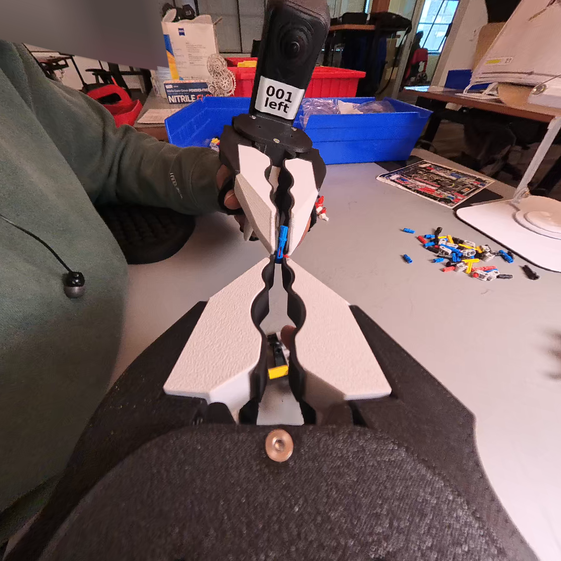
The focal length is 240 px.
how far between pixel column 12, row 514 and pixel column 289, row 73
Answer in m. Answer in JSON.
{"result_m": 0.34}
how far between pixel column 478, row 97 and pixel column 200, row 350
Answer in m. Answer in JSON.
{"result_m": 2.25}
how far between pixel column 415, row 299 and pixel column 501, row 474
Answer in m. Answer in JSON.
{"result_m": 0.15}
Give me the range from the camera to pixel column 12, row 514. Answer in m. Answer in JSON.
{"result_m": 0.13}
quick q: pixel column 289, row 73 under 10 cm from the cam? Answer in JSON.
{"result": false}
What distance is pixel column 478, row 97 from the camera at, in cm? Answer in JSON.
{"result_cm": 149}
